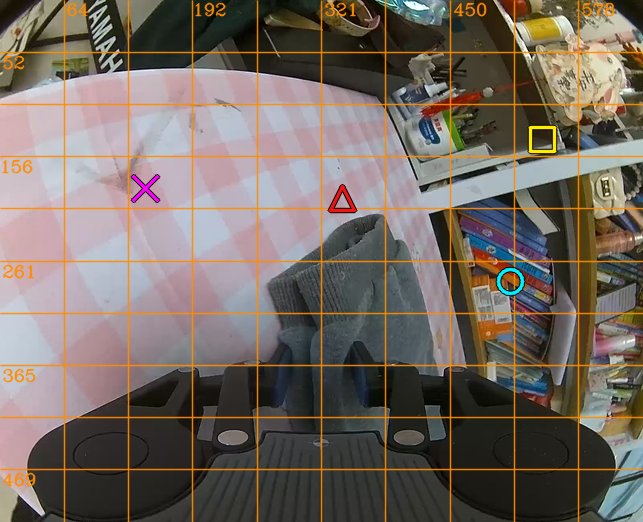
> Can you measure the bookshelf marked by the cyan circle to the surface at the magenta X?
66.8 centimetres
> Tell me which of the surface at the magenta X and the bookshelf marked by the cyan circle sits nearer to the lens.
The surface at the magenta X
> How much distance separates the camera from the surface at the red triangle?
25.5 centimetres
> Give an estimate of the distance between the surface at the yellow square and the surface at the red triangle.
53.5 centimetres
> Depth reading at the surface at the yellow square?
45.4 centimetres
